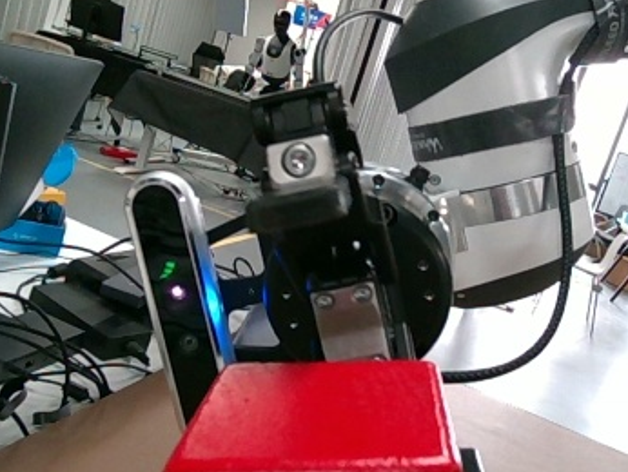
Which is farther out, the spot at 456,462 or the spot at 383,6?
the spot at 383,6

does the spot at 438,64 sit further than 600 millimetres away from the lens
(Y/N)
N

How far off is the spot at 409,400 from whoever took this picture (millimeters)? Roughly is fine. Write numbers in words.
one hundred thirty-nine millimetres

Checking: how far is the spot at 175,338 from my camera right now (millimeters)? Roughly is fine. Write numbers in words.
two hundred seventy-nine millimetres

